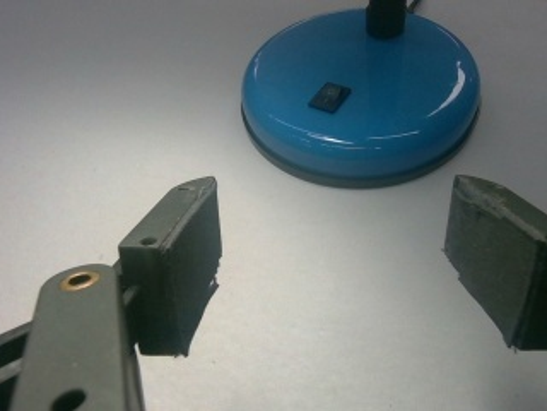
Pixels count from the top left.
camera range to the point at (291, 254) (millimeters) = 175
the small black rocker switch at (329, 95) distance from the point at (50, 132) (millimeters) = 185
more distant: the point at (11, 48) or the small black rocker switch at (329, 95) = point at (11, 48)
